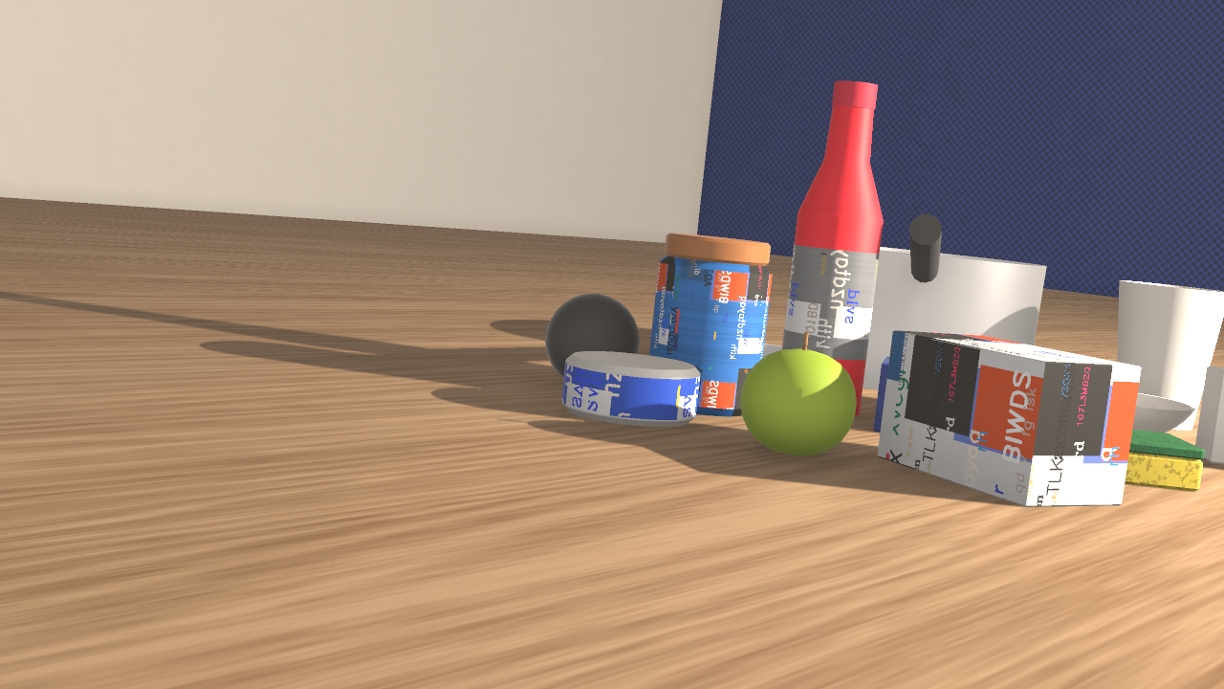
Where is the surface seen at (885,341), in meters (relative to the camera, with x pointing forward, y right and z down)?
(1.130, 0.225, -0.003)

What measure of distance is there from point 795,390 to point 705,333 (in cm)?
14.6

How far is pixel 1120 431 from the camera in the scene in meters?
0.72

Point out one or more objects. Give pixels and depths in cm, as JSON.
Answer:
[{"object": "can", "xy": [630, 388], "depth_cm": 82.2}, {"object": "cup", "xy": [1169, 338], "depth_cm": 106.3}]

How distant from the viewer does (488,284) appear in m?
1.89

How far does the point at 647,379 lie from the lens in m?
0.82

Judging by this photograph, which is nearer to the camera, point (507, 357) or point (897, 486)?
point (897, 486)

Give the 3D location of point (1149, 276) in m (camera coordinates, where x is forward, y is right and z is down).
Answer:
(3.991, 1.562, -0.199)

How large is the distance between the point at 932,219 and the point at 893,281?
177 mm

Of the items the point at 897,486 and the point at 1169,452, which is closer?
the point at 897,486

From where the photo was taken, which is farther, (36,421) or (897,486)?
(897,486)

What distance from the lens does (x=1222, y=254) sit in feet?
12.67

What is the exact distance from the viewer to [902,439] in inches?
30.97

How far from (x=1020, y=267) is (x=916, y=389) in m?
0.40

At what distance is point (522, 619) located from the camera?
0.43 metres

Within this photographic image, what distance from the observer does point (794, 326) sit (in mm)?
964

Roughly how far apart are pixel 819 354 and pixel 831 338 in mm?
181

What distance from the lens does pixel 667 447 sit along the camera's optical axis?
2.514 ft
